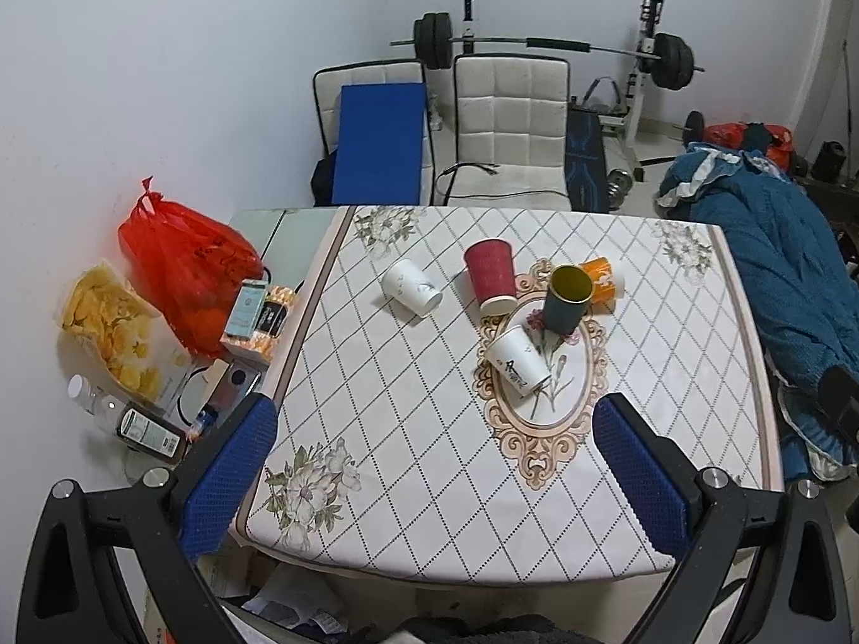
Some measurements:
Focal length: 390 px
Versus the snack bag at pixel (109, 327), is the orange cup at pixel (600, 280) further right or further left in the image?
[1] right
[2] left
1

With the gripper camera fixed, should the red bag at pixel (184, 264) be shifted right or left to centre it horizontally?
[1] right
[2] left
1

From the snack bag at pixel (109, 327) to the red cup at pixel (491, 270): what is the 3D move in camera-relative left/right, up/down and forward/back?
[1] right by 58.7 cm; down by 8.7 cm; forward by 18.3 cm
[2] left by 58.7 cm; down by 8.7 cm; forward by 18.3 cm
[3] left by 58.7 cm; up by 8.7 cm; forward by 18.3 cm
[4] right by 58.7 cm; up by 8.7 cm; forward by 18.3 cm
4

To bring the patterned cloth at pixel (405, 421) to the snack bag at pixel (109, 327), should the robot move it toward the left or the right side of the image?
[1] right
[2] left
2

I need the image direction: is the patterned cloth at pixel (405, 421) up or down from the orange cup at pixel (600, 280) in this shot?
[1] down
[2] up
1

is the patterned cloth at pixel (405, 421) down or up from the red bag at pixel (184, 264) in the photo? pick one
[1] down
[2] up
1

